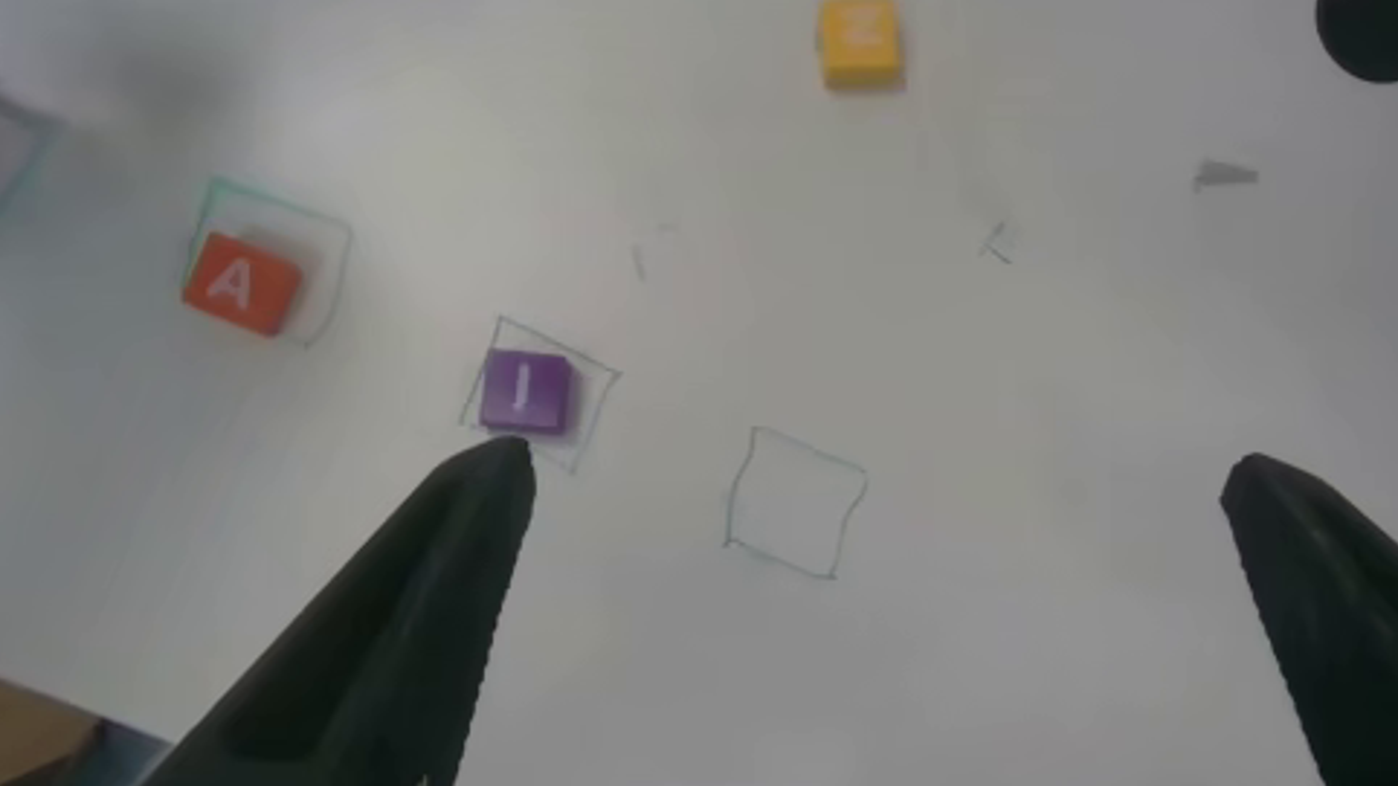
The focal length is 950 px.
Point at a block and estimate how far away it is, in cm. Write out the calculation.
Pixel: (859, 33)
Endpoints: (819, 46), (897, 38)
Size in pixels = √((897 - 819)² + (46 - 38)²) = 78 px
Actual size ≈ 3.1 cm
Depth = focal length × actual size / size in pixels = 950 × 3.1 / 78 = 37.8 cm
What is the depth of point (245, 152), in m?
0.368
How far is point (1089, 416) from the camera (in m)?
0.396
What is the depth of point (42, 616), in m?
0.356
